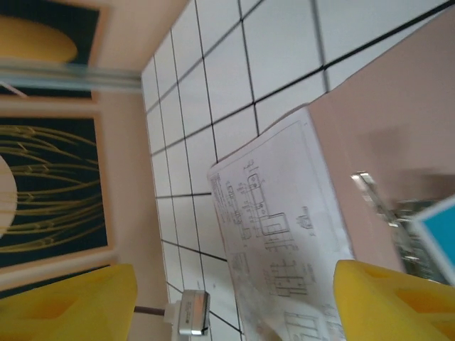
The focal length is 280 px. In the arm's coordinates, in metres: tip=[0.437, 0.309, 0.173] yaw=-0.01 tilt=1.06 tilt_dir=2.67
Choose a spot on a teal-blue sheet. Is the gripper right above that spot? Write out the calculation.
Teal-blue sheet: at (437, 231)
Spot straight below the gripper: (432, 218)
Gap right in the image ≈ 0.002 m
Gap up in the image ≈ -0.008 m
Image right, in the arm's axes = (cos(yaw), sin(yaw)) = (cos(-0.01), sin(-0.01)) = (1.000, -0.010)
Image up, in the arm's axes = (-sin(yaw), cos(yaw)) = (0.010, 1.000)
Move = gap right × image right + gap up × image up = 0.002 × (1.000, -0.010) + (-0.008) × (0.010, 1.000) = (0.002, -0.008) m
Target = tip + move = (0.437, 0.309) + (0.002, -0.008) = (0.439, 0.301) m
Distance to move = √(0.002² + (-0.008)²) = 0.008 m
Lined up (within 0.02 m)? 0.008 < 0.02, so yes
